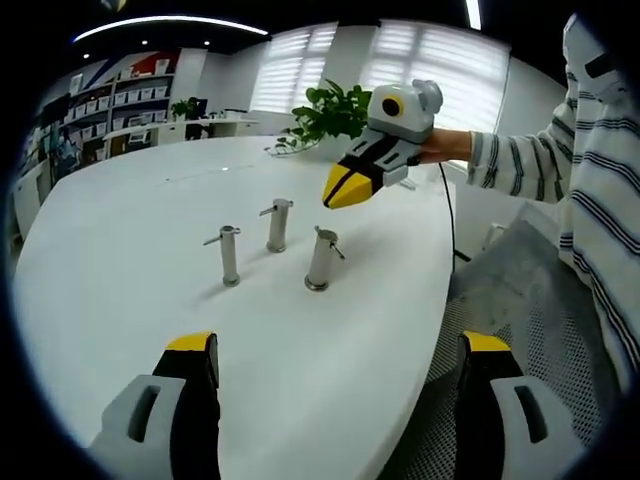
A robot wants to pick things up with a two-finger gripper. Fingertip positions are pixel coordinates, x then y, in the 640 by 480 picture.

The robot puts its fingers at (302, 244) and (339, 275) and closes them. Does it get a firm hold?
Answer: Yes

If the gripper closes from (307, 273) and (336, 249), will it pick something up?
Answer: Yes

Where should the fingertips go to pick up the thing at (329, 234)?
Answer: [[306, 251], [336, 267]]

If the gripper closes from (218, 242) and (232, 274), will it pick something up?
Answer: Yes

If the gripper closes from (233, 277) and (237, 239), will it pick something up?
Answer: Yes

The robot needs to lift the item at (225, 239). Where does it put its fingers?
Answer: [[214, 247], [239, 268]]

